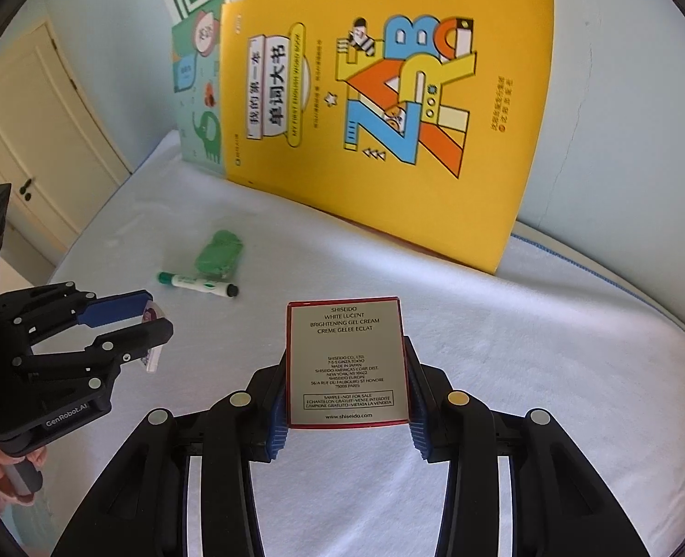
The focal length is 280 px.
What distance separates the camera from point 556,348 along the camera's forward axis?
6.27 inches

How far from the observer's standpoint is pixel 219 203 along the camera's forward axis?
313 millimetres

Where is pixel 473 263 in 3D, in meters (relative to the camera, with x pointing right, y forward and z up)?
(0.101, 0.203, 0.012)

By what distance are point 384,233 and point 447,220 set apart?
0.191 feet

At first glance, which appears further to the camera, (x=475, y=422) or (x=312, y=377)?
(x=312, y=377)

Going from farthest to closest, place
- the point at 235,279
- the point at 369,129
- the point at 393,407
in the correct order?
the point at 235,279 > the point at 369,129 > the point at 393,407

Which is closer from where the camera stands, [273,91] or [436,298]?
[436,298]

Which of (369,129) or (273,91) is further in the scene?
(273,91)

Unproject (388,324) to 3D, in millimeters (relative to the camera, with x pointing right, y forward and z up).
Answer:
(16, 95, -16)

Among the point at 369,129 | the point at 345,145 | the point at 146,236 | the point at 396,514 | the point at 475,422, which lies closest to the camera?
the point at 475,422

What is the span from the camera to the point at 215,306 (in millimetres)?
235

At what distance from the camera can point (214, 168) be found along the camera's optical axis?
0.358 metres

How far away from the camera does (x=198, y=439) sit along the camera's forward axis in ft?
0.214

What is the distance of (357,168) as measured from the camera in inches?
8.85

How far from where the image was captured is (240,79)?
24.1 cm

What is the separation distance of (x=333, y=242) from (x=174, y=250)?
7.67 inches

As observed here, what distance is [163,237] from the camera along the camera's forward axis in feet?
1.008

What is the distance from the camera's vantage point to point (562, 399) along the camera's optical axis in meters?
0.140

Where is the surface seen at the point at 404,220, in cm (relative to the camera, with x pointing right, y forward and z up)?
(5.0, 22.2, 4.7)

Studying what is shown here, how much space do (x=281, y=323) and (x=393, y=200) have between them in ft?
0.431

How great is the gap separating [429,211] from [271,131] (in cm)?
18.0

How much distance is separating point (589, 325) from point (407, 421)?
190mm
